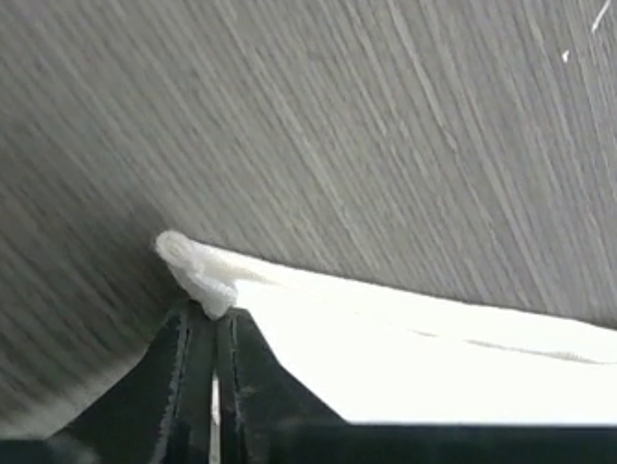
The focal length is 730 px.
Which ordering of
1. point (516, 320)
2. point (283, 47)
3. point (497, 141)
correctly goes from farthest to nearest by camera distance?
1. point (516, 320)
2. point (497, 141)
3. point (283, 47)

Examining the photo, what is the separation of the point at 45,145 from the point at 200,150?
3.2cm

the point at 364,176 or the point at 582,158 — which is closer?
the point at 364,176

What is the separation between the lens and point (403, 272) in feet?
0.630

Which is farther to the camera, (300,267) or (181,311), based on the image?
(300,267)

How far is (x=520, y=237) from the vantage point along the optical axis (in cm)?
22.1

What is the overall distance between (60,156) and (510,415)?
6.95 inches

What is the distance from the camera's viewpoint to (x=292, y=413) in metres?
0.091

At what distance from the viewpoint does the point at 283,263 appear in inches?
6.50

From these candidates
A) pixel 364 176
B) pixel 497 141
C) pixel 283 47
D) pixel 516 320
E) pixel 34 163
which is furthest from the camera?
pixel 516 320

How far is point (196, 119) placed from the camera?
0.461 ft

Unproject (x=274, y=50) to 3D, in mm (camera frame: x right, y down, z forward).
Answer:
(-7, -37, 148)

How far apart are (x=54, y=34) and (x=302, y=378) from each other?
3.91 inches

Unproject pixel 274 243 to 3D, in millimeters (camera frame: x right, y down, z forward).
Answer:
(-8, 2, 161)

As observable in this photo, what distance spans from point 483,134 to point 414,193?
0.089ft

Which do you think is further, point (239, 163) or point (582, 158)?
point (582, 158)

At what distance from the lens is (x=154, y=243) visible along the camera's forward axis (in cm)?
14.2

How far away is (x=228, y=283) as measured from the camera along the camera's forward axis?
154 millimetres

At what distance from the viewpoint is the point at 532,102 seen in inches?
8.16

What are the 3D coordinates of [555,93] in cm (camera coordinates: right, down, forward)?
(6.9, -3.9, 21.3)

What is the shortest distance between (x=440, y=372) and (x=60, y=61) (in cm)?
14.0

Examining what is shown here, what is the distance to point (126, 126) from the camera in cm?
13.1
